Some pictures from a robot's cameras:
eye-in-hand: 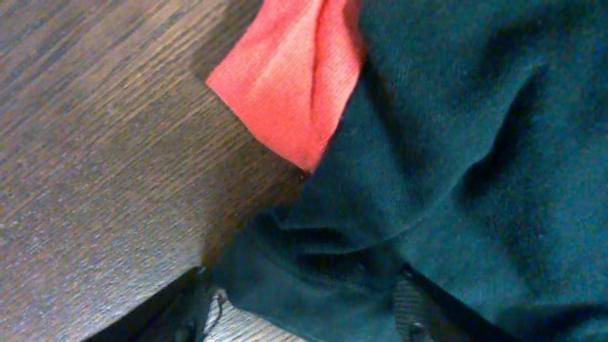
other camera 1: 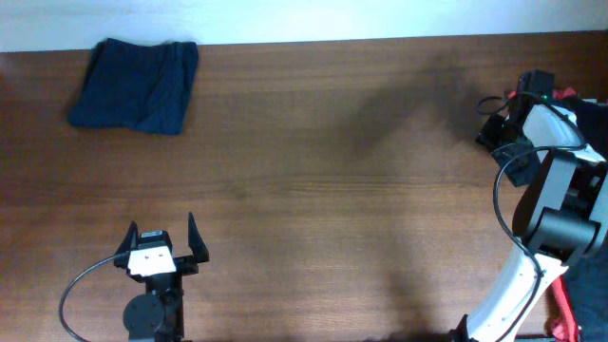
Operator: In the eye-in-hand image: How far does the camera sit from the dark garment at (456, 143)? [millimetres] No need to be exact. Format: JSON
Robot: {"estimate_mm": 72}
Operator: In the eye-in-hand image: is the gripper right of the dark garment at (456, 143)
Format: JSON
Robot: {"estimate": false}
